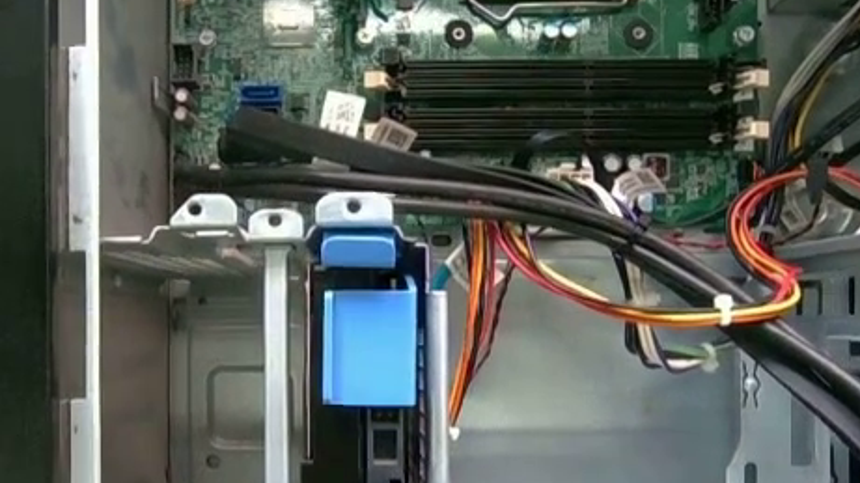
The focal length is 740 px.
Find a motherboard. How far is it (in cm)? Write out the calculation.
Location: (482, 8)
Opposite edges: (174, 46), (756, 46)
Span in pixels = 756 - 174 = 582 px
Real span ≈ 24.1 cm
Distance = focal length × real span / span in pixels = 740 × 24.1 / 582 = 30.6 cm
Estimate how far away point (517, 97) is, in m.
0.297
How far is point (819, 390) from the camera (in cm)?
21.5
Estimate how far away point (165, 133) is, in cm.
30.1
